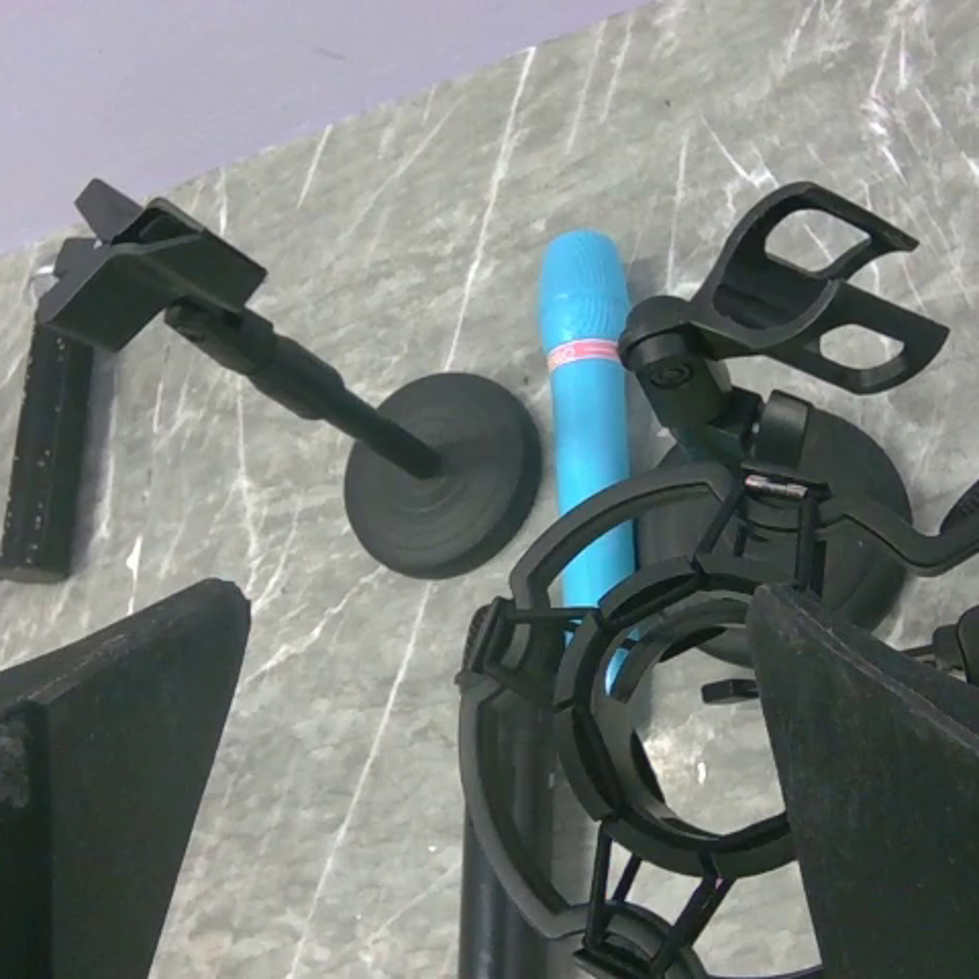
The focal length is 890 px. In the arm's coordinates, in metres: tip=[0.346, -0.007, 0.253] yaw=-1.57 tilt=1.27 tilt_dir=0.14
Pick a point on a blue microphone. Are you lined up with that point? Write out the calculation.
Blue microphone: at (584, 294)
Where the gripper would land if lowered straight down: (773, 732)
Offset right in the image: about -0.059 m
Offset up in the image: about 0.197 m
Image right, in the arm's axes = (cos(yaw), sin(yaw)) = (cos(-1.57), sin(-1.57)) = (0.001, -1.000)
Image up, in the arm's axes = (-sin(yaw), cos(yaw)) = (1.000, 0.001)
Move = offset right * image right + offset up * image up = -0.059 * (0.001, -1.000) + 0.197 * (1.000, 0.001) = (0.197, 0.059) m
Target = tip + move = (0.346, -0.007) + (0.197, 0.059) = (0.543, 0.052) m
Distance to move = sqrt(0.197^2 + 0.059^2) = 0.206 m
Lined up (within 0.02 m)? 0.206 >= 0.02, so no
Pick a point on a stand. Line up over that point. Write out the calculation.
Stand: at (441, 484)
Where the gripper would land if lowered straight down: (773, 732)
Offset right in the image: about -0.147 m
Offset up in the image: about 0.125 m
Image right, in the arm's axes = (cos(yaw), sin(yaw)) = (cos(-1.57), sin(-1.57)) = (0.001, -1.000)
Image up, in the arm's axes = (-sin(yaw), cos(yaw)) = (1.000, 0.001)
Move = offset right * image right + offset up * image up = -0.147 * (0.001, -1.000) + 0.125 * (1.000, 0.001) = (0.125, 0.147) m
Target = tip + move = (0.346, -0.007) + (0.125, 0.147) = (0.471, 0.140) m
Distance to move = sqrt(0.125^2 + 0.147^2) = 0.193 m
Already lined up (within 0.02 m)? 0.193 >= 0.02, so no
